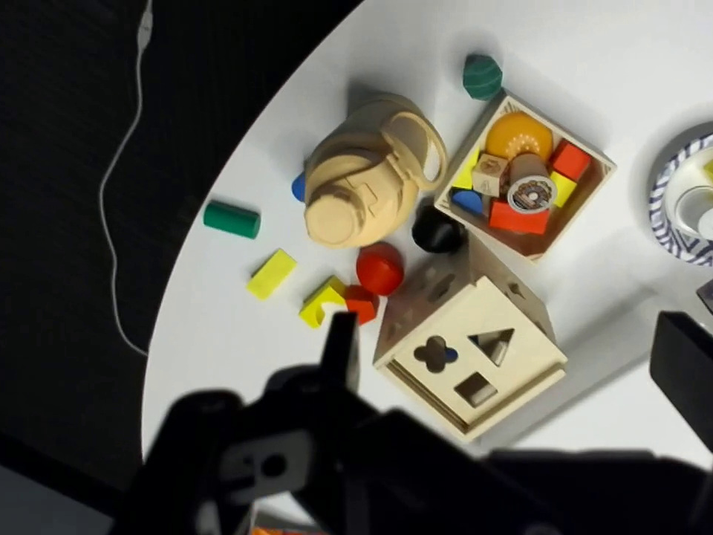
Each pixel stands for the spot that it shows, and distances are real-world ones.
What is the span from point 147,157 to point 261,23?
47.7cm

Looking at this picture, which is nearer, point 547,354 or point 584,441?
point 547,354

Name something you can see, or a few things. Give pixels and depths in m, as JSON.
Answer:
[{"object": "patterned paper plate", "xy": [682, 177], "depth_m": 0.568}, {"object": "wooden shape-sorting box", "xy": [468, 360], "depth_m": 0.567}, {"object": "green toy cylinder", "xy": [232, 221], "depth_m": 0.654}, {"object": "flat yellow block", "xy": [270, 273], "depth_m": 0.694}]

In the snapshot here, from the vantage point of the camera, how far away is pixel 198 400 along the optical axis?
109 mm

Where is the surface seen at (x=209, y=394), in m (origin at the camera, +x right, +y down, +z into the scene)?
(-0.029, 0.025, 0.111)

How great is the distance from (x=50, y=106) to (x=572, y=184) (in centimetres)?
141.3

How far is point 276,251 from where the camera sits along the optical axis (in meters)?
0.689

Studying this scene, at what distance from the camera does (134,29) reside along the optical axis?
53.75 inches

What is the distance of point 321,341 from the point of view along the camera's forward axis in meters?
0.739

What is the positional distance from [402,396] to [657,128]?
1.512 ft

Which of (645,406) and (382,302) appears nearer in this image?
(645,406)

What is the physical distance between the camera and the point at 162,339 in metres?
0.782

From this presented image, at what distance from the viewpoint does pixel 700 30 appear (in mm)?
509

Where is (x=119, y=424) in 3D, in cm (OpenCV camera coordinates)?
(-80.4, 53.9, 194.1)

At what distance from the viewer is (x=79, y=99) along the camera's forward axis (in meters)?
1.467

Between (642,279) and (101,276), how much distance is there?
60.12 inches

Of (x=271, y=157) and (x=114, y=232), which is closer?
(x=271, y=157)

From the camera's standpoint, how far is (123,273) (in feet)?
5.503
